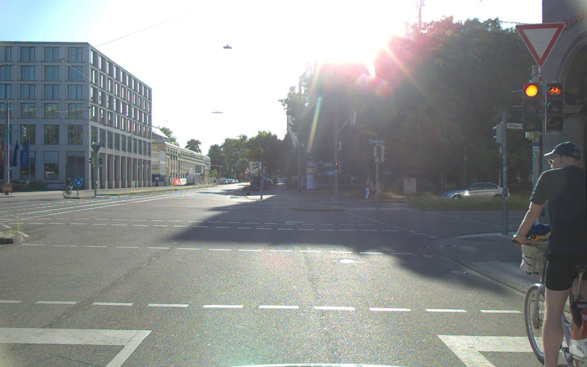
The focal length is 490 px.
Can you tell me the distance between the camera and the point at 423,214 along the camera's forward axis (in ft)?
73.6

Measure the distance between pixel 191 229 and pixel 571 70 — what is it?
1181 cm

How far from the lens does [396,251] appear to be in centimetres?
1162

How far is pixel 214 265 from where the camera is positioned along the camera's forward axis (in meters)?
9.13

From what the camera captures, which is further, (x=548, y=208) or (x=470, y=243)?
(x=470, y=243)

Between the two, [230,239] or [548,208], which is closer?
[548,208]

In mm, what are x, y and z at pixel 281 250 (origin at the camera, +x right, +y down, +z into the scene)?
(-387, 1516, 11229)

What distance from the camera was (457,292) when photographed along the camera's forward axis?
7159 mm

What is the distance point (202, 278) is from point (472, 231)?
10.9 metres

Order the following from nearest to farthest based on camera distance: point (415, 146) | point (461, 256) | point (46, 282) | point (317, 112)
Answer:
1. point (46, 282)
2. point (461, 256)
3. point (415, 146)
4. point (317, 112)

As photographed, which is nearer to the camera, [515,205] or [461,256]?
[461,256]

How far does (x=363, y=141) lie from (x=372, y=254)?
33268 mm

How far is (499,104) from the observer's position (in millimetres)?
43145

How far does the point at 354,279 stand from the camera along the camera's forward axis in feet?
26.6

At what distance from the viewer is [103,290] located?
22.9ft

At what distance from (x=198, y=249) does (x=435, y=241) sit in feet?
21.3

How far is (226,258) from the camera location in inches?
395

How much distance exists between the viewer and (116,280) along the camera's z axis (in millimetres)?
7573

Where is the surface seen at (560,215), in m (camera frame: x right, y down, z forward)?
(1.97, 0.25, 3.71)

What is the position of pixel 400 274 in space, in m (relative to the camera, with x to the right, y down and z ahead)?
(1.79, 1.57, 8.63)

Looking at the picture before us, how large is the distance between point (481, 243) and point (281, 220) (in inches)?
343

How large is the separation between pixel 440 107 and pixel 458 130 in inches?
103

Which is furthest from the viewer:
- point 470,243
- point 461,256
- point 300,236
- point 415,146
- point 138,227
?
point 415,146
